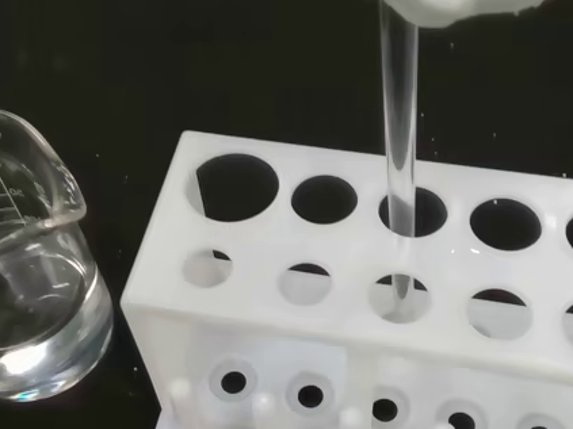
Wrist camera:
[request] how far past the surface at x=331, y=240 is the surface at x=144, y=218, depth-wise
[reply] around 11.9 cm
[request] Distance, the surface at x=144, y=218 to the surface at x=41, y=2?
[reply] around 16.8 cm
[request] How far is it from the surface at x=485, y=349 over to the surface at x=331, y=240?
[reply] around 5.7 cm
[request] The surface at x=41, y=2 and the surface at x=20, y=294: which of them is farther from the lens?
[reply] the surface at x=41, y=2
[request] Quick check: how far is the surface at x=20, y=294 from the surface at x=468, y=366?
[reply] around 16.6 cm
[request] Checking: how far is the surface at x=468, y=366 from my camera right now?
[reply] around 23.9 cm
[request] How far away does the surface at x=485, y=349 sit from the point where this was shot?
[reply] around 23.4 cm
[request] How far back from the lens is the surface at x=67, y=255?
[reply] around 31.0 cm
